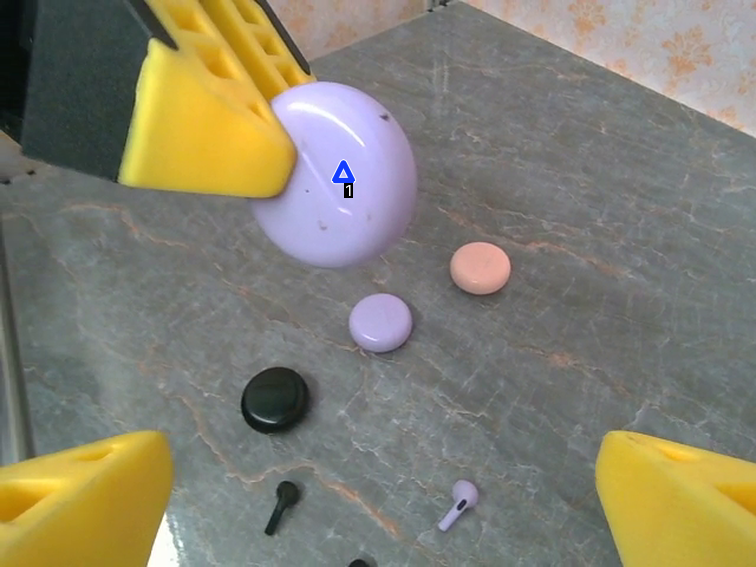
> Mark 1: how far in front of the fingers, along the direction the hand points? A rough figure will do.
5 cm
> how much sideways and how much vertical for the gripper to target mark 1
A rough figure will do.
1 cm left, 5 cm up
